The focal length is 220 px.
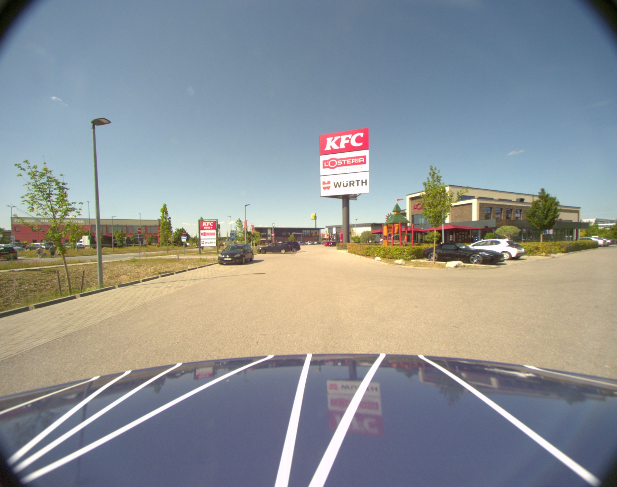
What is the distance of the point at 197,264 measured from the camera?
54.2 ft

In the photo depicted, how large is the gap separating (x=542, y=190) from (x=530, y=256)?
861 cm

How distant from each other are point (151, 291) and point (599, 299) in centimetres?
1355

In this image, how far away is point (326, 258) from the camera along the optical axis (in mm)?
20580

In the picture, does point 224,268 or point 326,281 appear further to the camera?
point 224,268

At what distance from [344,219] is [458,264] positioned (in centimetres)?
2639

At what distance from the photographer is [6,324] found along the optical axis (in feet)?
15.8

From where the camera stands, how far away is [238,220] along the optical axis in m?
36.1

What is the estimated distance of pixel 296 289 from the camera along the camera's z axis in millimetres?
7635

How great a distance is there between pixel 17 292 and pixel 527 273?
23911 mm

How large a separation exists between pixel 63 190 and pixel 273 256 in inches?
637

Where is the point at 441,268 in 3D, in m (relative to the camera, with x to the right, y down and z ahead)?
(7.30, 1.23, 12.00)

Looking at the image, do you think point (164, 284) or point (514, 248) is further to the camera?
point (514, 248)

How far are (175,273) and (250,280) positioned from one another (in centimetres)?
591

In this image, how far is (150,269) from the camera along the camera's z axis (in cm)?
1463

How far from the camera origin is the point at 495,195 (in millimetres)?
35834

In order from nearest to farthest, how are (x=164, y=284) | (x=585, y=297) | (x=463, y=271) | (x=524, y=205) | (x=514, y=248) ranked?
1. (x=585, y=297)
2. (x=164, y=284)
3. (x=463, y=271)
4. (x=514, y=248)
5. (x=524, y=205)

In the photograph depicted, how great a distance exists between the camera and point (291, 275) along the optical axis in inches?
430

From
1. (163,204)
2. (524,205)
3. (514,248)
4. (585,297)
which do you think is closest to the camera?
(585,297)

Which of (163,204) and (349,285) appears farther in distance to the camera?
(163,204)

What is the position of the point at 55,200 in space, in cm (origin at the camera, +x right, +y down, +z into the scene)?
(-1178, -211, 1003)

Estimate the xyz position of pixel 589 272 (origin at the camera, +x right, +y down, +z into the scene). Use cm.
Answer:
(1291, 121, 1000)

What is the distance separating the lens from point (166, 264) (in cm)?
1661
